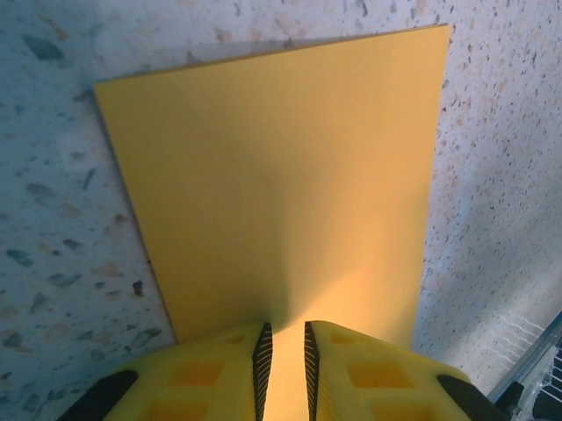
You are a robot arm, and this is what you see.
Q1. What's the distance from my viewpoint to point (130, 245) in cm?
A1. 6.2 cm.

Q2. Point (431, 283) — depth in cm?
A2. 15.3 cm.

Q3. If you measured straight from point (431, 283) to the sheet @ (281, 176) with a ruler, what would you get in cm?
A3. 10.9 cm.

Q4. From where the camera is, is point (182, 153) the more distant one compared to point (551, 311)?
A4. No.

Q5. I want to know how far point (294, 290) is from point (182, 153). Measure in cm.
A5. 5.1 cm.

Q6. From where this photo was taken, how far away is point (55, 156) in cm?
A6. 5.0 cm.

